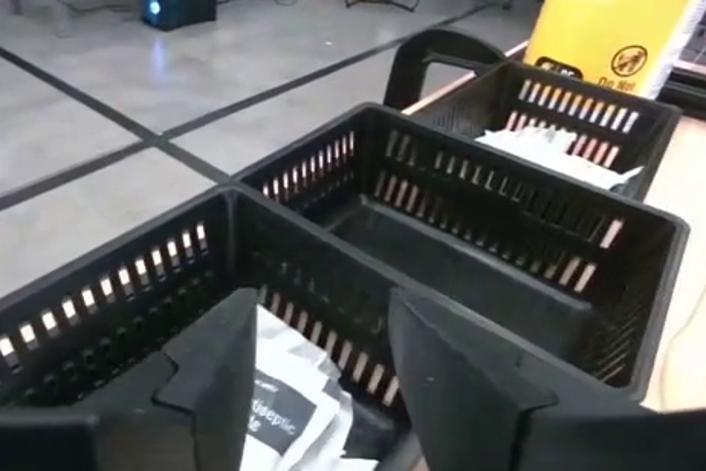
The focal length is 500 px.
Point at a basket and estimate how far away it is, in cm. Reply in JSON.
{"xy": [550, 254], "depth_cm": 23.4}
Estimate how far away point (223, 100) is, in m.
2.407
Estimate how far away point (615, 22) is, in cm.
35.2
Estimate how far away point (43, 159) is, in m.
1.886
